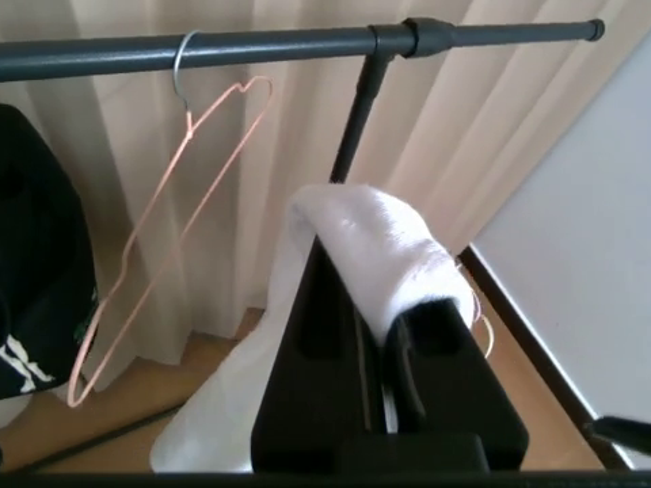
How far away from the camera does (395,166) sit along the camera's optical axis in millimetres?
1015

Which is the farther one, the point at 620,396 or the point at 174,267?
the point at 620,396

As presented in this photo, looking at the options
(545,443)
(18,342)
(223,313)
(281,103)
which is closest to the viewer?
(18,342)

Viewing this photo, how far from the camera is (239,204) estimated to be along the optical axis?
2.788 ft

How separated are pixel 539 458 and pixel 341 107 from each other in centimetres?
130.2

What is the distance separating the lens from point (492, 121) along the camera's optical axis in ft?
3.46

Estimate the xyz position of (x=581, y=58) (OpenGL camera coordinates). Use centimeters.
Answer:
(58.6, 42.6, -100.7)

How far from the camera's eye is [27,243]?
1.734 ft

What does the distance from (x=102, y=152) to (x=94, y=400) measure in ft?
2.92

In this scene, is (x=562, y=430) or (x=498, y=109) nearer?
(x=498, y=109)

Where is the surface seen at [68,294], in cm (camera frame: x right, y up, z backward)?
(-34.8, -6.9, -59.8)

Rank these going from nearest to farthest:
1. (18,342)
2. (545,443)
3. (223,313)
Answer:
1. (18,342)
2. (223,313)
3. (545,443)

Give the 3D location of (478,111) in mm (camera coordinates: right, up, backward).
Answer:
(342, 299, -994)

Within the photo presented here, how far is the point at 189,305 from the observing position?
1190mm

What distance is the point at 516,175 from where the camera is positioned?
137.9cm

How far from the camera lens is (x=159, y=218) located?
33.02 inches

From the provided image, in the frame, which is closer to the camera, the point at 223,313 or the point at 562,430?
the point at 223,313

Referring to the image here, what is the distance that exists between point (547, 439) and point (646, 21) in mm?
1251

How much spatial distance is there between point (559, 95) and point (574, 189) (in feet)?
1.06

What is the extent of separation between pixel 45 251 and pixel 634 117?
130.4cm

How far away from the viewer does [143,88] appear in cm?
61.3

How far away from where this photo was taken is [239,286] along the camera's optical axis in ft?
3.64

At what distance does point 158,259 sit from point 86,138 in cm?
35.0
